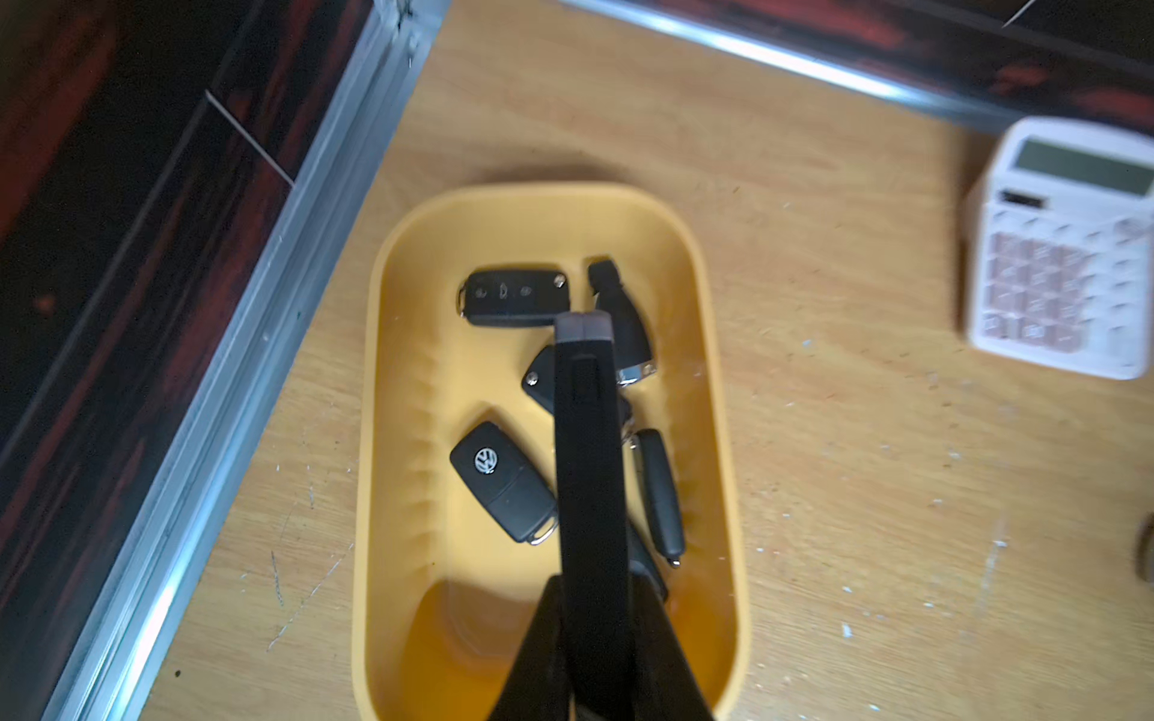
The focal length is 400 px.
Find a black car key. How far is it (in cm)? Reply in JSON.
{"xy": [499, 474], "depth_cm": 22.3}
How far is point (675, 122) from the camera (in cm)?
30.6
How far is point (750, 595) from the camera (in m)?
0.239
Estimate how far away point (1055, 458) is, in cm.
26.8
